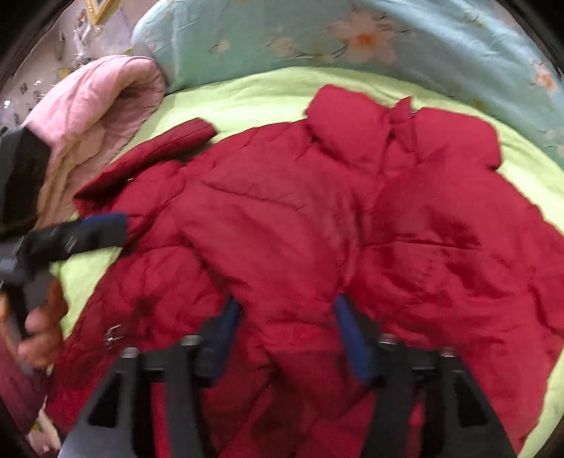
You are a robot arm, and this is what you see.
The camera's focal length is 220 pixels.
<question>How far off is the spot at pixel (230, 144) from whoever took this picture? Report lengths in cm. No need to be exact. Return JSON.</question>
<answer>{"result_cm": 25}</answer>
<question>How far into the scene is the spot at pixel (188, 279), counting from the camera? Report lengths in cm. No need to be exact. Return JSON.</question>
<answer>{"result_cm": 15}</answer>
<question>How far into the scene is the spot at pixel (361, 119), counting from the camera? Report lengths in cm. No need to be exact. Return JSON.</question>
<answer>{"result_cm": 21}</answer>
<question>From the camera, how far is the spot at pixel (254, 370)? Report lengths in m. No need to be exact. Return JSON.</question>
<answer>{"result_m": 0.11}</answer>
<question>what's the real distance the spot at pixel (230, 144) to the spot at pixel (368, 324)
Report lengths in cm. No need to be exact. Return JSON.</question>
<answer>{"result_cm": 25}</answer>
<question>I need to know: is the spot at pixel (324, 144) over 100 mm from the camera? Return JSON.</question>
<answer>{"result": true}</answer>
